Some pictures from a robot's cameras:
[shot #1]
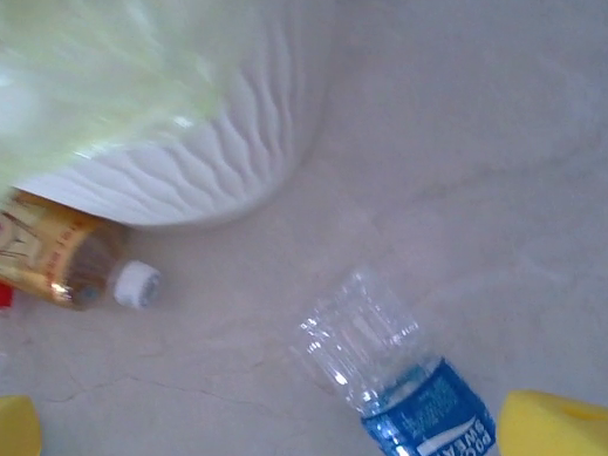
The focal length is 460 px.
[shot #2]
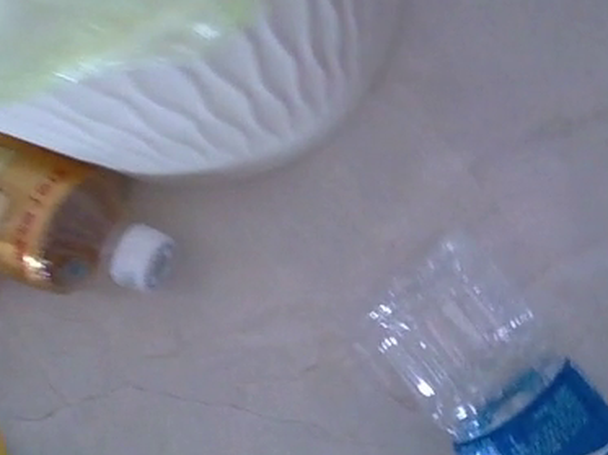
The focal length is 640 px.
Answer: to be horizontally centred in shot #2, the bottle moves left.
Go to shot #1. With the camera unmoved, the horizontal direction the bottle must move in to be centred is left.
